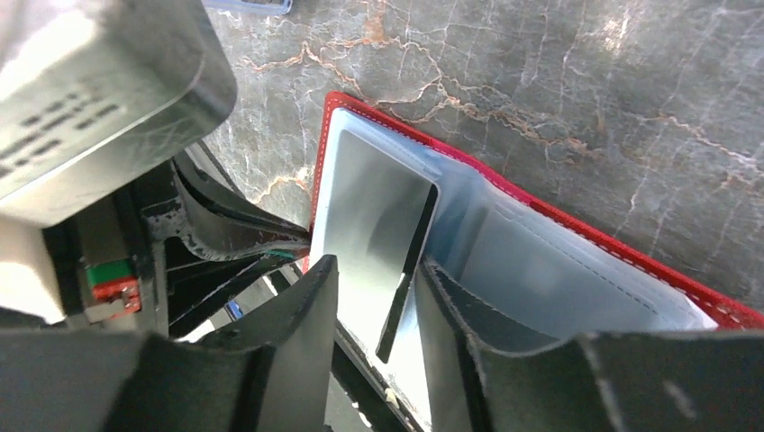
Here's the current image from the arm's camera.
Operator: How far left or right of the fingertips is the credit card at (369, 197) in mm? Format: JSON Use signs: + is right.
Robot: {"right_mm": -3}
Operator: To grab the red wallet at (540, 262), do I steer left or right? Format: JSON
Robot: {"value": "right"}
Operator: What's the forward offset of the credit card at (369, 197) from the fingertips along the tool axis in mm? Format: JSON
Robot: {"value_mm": 21}
